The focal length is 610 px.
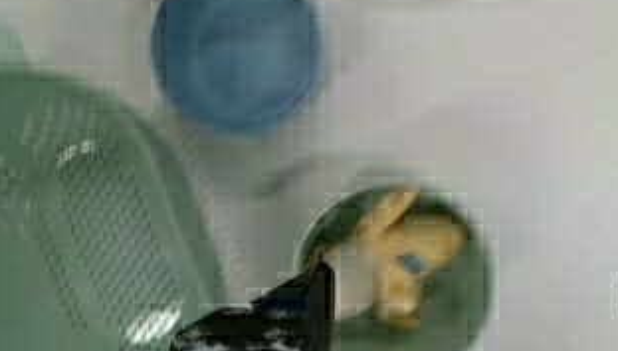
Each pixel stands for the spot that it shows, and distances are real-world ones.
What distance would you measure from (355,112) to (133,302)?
0.659 feet

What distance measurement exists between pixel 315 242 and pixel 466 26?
18.6 cm

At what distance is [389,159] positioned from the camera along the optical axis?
42.7 centimetres

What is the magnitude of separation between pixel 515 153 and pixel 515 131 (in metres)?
0.016

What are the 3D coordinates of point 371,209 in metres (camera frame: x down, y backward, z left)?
(0.023, -0.411, -0.042)

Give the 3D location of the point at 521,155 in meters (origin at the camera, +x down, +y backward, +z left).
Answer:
(-0.014, -0.425, -0.150)

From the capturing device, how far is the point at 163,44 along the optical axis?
1.379ft

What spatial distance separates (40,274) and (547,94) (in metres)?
0.373

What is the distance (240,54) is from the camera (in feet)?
1.416

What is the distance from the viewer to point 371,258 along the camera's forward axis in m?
0.406

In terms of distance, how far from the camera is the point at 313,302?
13.1cm

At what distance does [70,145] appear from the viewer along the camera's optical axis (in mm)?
434

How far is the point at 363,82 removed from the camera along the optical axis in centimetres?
43.3

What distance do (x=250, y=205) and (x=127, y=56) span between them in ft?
0.436

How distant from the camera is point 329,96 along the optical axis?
433 millimetres

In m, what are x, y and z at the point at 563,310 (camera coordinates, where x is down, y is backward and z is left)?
(0.094, -0.418, -0.177)

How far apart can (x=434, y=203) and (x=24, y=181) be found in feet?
0.908

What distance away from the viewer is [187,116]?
0.420 meters
